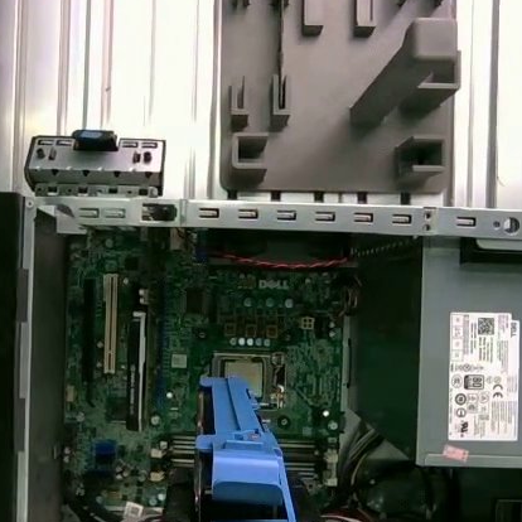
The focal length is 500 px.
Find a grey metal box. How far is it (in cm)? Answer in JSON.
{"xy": [406, 387], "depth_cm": 31.7}
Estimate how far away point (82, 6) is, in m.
0.457
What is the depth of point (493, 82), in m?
0.458
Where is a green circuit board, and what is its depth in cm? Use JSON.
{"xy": [163, 315], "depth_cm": 42.6}
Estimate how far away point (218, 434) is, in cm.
15.3
